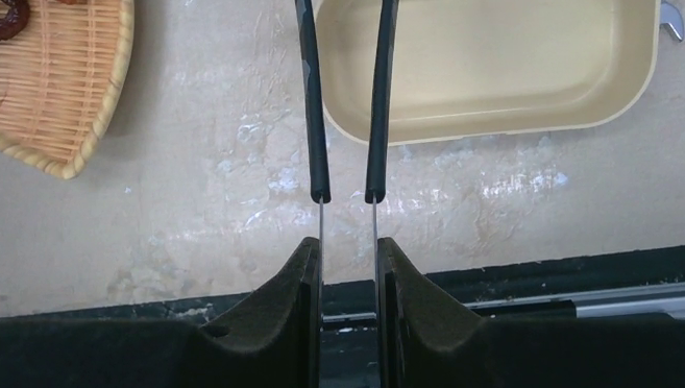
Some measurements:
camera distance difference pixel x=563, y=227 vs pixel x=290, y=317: 233 mm.
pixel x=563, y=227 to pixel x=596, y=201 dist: 29 mm.
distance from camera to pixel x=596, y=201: 310 mm.
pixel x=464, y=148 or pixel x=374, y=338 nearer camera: Pixel x=464, y=148.
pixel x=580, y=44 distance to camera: 280 mm.
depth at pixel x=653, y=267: 323 mm.
